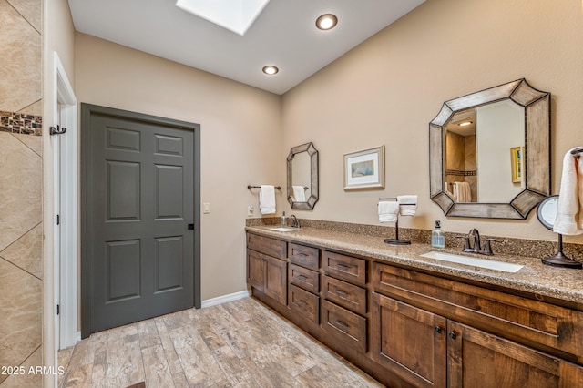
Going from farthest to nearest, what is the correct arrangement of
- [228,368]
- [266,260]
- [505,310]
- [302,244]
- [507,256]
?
[266,260] > [302,244] > [228,368] > [507,256] > [505,310]

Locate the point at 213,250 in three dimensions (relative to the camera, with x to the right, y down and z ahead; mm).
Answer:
(-925, 676, 3002)

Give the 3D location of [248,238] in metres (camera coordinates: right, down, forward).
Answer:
(-0.55, 0.56, 3.23)

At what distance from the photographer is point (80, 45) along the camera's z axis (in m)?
2.31

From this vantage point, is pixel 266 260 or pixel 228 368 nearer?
pixel 228 368

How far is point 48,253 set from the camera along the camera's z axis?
1357mm

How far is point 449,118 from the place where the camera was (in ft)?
6.10

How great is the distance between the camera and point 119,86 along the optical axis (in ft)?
8.18

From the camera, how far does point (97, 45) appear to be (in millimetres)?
2383

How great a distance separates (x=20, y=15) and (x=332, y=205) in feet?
8.56

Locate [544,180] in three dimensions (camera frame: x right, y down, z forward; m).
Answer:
(1.46, -0.08, 1.46)

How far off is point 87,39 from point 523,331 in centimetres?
372

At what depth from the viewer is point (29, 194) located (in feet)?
4.23

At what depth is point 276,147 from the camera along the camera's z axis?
11.8 feet

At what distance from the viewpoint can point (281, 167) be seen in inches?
142

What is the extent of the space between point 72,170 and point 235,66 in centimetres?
192

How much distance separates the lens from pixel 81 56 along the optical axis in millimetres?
2312

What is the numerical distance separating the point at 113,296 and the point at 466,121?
3.40m

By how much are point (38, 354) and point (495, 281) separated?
2240 mm

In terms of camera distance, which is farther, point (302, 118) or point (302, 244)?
point (302, 118)

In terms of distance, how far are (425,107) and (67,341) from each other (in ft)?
11.5

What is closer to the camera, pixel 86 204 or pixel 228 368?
pixel 228 368

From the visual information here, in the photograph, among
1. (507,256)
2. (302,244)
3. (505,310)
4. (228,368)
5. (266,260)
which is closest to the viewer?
(505,310)
